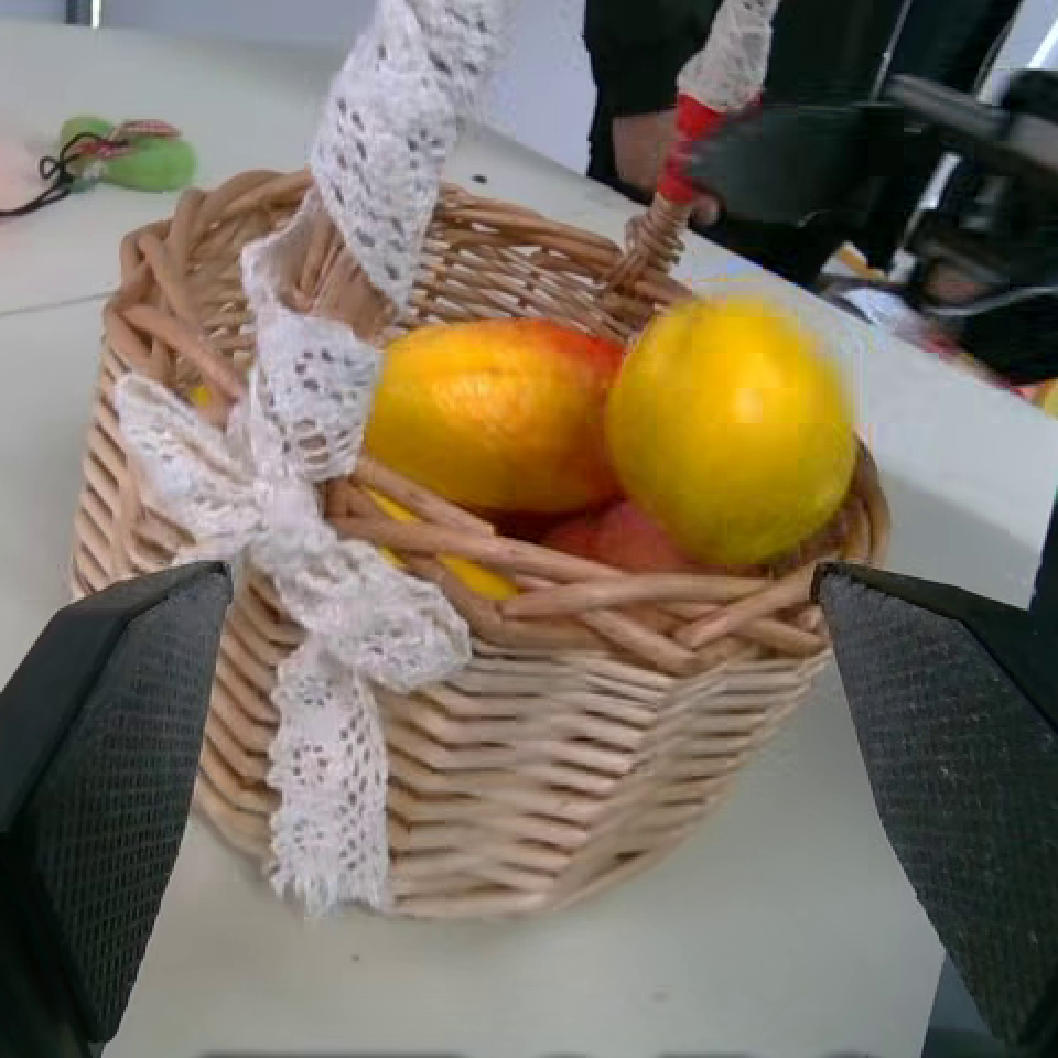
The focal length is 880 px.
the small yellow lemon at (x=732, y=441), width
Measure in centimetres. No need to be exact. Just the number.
5

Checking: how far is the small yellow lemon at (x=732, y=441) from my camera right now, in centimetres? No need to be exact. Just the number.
16

